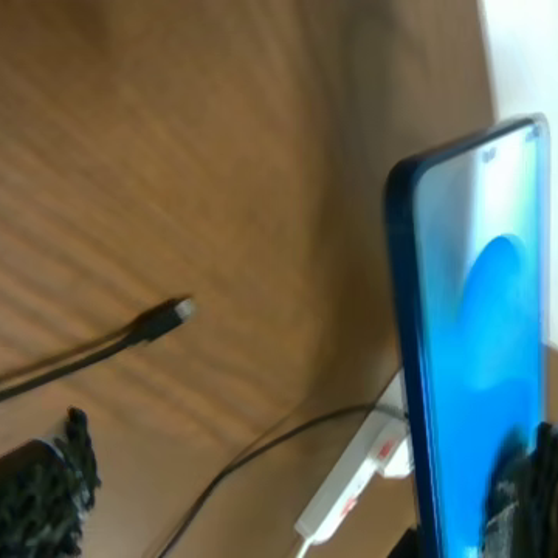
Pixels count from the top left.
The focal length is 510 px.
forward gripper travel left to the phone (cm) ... 4.7
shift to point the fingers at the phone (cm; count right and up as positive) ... +3.6, +3.6
